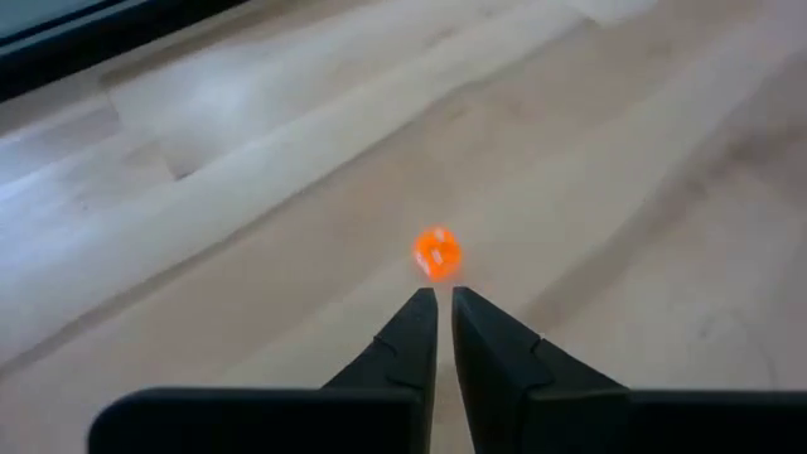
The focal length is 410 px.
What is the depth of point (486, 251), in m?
0.164
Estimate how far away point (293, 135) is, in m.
0.191
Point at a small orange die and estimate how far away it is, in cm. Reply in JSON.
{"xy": [438, 252], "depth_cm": 16.2}
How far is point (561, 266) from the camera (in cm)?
16.1
